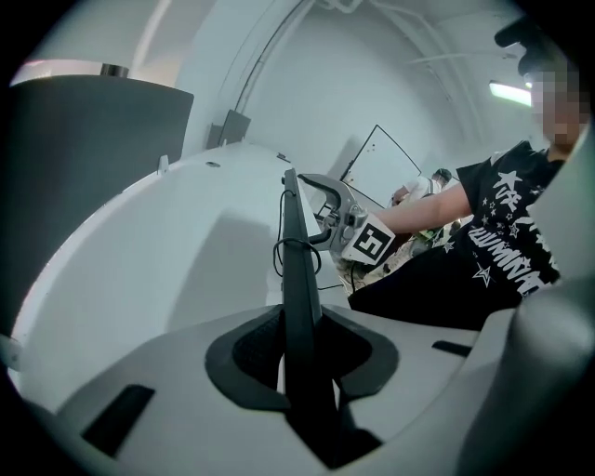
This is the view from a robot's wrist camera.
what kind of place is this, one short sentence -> It's an indoor room with white walls and a large white table.
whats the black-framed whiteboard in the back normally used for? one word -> Writing
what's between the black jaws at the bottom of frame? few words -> a thin, dark, flat object seen edge-on
Let me know the depth of the spot at (299,271). Roughly is fine. -> Seen from the camera, the spot at (299,271) lies at a depth of 0.11m.
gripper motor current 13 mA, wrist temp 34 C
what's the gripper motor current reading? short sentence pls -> The gripper motor current is 13 mA.
